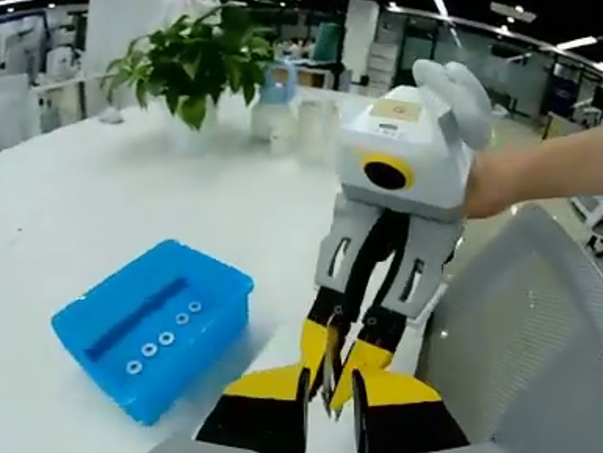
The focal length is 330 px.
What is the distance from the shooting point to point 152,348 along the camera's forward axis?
279 millimetres

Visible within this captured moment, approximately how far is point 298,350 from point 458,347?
16.3 centimetres

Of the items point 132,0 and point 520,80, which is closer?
point 132,0

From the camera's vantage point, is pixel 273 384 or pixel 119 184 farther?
pixel 119 184

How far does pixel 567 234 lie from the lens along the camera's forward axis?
23.8 centimetres

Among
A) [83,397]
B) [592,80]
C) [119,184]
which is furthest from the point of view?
[592,80]

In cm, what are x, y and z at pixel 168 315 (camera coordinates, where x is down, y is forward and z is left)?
(9.4, 31.7, 13.9)

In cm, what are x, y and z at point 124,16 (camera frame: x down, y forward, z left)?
(-175.2, 212.8, 158.9)

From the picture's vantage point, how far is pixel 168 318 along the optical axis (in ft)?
1.032

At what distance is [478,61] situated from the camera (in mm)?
4432

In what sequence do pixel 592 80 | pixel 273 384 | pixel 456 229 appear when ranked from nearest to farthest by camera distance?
pixel 273 384 → pixel 456 229 → pixel 592 80

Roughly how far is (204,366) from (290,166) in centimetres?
49.0

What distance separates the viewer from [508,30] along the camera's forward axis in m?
4.067

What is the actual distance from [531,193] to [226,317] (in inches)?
11.09

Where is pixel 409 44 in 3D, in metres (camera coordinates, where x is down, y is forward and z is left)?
(-3.030, 4.705, -1.758)

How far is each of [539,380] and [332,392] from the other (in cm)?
17.3

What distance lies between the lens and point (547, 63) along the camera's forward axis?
3.899 metres

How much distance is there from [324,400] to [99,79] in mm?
3086

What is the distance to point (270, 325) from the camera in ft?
1.077

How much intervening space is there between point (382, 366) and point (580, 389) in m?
0.156

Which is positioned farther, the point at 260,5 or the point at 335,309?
the point at 260,5

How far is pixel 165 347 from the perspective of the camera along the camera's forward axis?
28.4 centimetres

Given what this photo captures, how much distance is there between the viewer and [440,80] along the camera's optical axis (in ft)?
0.471
